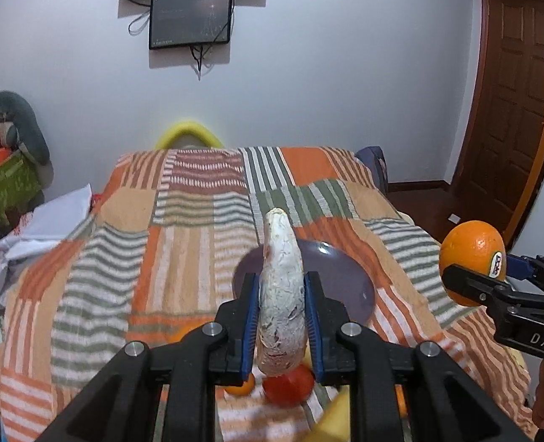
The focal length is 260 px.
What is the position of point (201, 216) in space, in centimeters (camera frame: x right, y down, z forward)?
(-13.5, -0.8, 48.2)

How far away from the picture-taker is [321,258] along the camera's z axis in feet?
1.290

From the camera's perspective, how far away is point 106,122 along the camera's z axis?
1111 mm

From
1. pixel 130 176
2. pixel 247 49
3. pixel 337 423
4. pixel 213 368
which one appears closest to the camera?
pixel 213 368

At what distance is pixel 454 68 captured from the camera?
4.495ft

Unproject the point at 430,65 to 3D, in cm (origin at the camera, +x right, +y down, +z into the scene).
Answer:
(110.7, -109.9, 133.2)

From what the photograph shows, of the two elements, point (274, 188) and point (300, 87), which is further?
point (300, 87)

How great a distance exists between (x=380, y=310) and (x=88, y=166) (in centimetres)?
156.4

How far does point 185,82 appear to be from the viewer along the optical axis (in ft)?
3.707

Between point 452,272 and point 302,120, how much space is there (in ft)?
4.596

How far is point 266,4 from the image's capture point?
97.7 centimetres

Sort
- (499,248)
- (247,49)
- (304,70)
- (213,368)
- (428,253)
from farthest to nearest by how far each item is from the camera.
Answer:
(304,70) → (247,49) → (428,253) → (499,248) → (213,368)

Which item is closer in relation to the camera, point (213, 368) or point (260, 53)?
point (213, 368)

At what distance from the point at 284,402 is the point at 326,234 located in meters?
0.301

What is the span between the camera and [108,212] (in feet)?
1.386

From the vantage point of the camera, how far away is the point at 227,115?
4.220 feet

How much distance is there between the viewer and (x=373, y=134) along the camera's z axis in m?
1.559

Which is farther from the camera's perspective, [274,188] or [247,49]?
[247,49]

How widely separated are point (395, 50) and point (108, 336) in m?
1.846

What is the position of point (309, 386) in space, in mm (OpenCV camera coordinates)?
(35, 160, 212)

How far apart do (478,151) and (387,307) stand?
2.029 m

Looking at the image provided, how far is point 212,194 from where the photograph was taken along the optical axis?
54.0 centimetres

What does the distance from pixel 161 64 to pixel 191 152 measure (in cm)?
79.3
